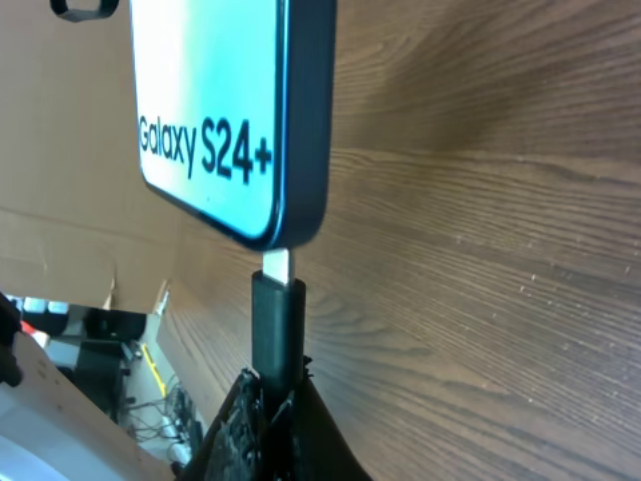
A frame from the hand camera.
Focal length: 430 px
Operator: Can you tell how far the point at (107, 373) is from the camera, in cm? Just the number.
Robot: 313
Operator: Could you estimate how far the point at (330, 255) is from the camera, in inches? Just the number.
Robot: 19
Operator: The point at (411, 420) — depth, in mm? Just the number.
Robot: 362
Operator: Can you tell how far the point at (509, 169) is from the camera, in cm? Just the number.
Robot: 34
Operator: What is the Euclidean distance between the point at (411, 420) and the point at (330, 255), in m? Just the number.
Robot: 0.19
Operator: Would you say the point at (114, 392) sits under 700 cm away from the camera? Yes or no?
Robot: yes
